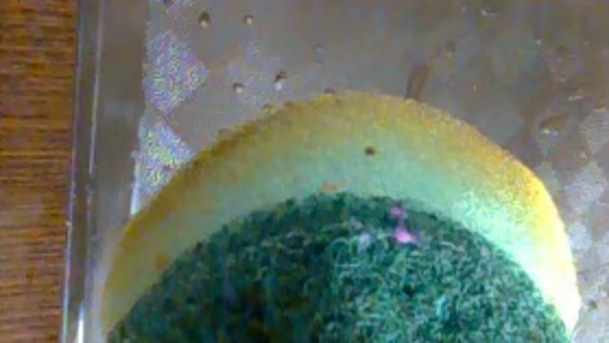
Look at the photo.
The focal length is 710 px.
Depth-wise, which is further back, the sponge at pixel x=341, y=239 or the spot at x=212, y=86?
The spot at x=212, y=86
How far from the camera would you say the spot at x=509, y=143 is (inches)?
6.9in
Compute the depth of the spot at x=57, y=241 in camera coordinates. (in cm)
13.9cm
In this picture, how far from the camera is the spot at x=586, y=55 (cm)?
17.4cm
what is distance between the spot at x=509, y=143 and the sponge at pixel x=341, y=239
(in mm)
108mm
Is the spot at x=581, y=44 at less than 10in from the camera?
Yep
